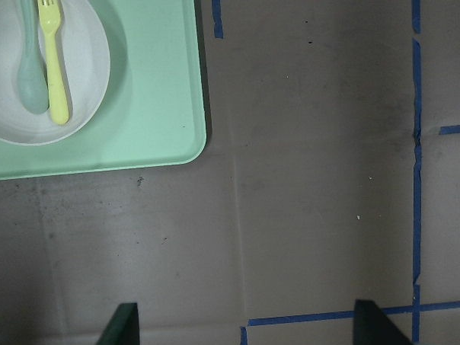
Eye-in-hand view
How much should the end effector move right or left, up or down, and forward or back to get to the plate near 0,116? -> Move the gripper 11.1 in to the left, 4.3 in up and 11.4 in forward.
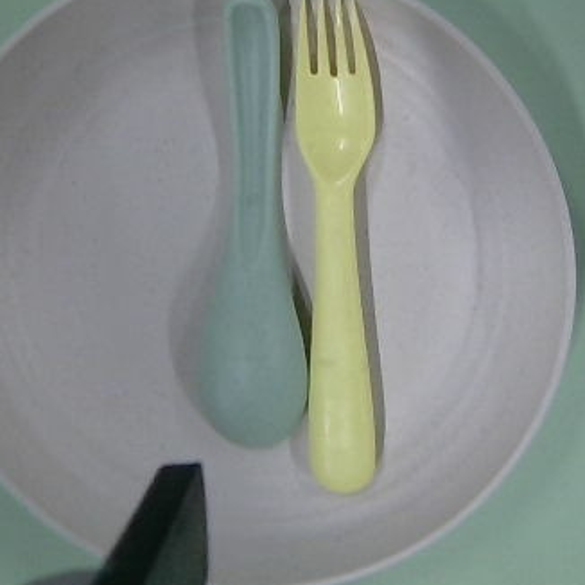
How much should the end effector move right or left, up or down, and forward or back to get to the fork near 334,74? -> Move the gripper 1.2 in to the left, 3.1 in up and 4.3 in forward.
